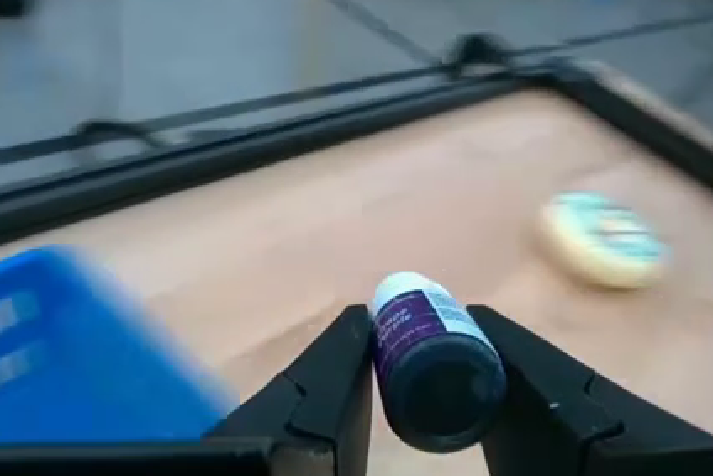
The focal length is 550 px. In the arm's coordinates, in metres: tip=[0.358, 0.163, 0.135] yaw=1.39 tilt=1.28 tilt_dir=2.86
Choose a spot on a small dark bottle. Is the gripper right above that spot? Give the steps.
Small dark bottle: at (429, 362)
Where the gripper would land: (416, 324)
Gap right in the image ~ -0.007 m, after correcting for the viewing angle (in raw pixels, the point is right of the landing spot)
Gap up in the image ~ -0.025 m
Image right, in the arm's axes = (cos(yaw), sin(yaw)) = (cos(1.39), sin(1.39)) = (0.180, 0.984)
Image up, in the arm's axes = (-sin(yaw), cos(yaw)) = (-0.984, 0.180)
Move = gap right * image right + gap up * image up = -0.007 * (0.180, 0.984) + (-0.025) * (-0.984, 0.180) = (0.023, -0.011) m
Goal = tip + move = (0.358, 0.163) + (0.023, -0.011) = (0.381, 0.152) m
Distance to move = sqrt(0.023**2 + (-0.011)**2) = 0.025 m
Lined up (within 0.02 m)? 0.025 >= 0.02, so no
